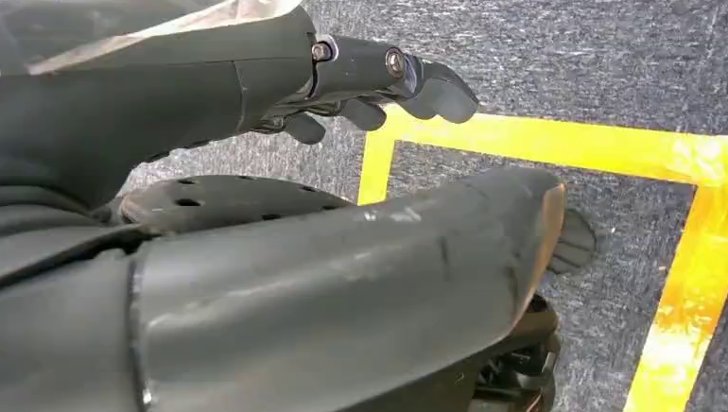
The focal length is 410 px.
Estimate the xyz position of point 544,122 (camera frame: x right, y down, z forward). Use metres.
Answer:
(0.265, -0.123, 0.602)

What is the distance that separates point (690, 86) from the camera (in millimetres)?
502

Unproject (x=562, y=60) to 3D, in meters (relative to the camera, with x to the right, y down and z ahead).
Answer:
(0.281, -0.208, 0.582)

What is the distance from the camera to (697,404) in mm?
523

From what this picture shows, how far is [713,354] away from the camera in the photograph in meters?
0.51

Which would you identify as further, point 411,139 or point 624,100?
point 411,139

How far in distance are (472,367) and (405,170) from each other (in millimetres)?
574

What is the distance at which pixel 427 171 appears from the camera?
718 millimetres

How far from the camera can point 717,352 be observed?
507mm

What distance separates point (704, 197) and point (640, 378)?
0.26m

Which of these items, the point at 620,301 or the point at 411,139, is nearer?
the point at 620,301

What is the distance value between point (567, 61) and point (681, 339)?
40.1 cm

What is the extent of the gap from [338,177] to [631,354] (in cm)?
56.9

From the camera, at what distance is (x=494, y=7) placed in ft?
2.07

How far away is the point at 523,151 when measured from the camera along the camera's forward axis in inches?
24.52

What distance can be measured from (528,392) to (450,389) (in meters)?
0.06

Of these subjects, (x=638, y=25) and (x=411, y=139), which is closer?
(x=638, y=25)

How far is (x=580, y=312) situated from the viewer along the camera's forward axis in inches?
23.31

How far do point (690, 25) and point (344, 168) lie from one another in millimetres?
565

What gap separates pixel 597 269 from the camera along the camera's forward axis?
1.888 feet

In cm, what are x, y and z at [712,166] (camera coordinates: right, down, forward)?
(42.4, -4.8, 49.6)
